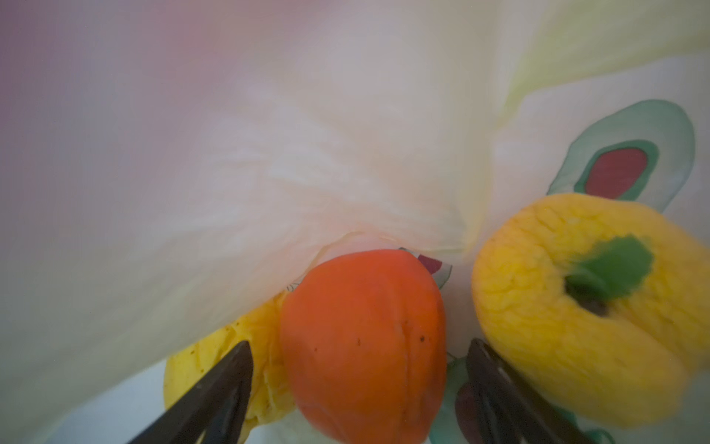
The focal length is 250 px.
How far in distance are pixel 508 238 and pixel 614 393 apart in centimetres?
4.2

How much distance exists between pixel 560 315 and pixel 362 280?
0.06m

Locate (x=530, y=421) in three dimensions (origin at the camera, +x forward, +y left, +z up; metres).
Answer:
(0.061, -0.043, -0.049)

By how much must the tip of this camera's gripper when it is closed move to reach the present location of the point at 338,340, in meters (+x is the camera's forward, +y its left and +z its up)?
(-0.001, 0.006, 0.005)

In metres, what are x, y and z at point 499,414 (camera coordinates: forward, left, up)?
(0.074, -0.042, -0.056)

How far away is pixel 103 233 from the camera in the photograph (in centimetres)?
18.7

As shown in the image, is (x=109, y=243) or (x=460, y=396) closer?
(x=460, y=396)

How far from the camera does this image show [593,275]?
0.236 ft

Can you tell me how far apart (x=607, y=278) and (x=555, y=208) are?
0.02 meters

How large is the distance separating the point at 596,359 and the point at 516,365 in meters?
0.02

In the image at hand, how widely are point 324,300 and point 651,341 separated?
0.10 meters

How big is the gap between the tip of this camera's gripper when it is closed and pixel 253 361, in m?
0.04

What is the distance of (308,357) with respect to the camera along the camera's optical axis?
9.6 cm

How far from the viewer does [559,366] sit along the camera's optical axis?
67 mm

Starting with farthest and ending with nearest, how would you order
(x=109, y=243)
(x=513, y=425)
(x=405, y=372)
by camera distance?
(x=109, y=243)
(x=405, y=372)
(x=513, y=425)

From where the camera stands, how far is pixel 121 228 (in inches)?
7.43

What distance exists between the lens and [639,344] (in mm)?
61

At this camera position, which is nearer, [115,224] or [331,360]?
[331,360]

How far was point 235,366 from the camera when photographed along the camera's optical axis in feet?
0.27

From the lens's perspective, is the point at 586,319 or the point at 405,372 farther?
the point at 405,372

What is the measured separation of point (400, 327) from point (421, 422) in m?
0.04

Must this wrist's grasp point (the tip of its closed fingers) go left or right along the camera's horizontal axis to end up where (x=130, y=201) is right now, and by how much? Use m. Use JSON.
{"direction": "left", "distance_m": 0.174}

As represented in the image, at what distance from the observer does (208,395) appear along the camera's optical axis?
0.07 meters

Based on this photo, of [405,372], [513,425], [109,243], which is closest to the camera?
[513,425]

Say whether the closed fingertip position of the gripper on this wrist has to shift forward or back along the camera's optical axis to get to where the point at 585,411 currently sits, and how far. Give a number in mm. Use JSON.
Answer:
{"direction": "back", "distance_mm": 28}

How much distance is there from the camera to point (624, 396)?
60mm

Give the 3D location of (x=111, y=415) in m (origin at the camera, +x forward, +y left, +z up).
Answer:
(0.209, 0.208, -0.160)
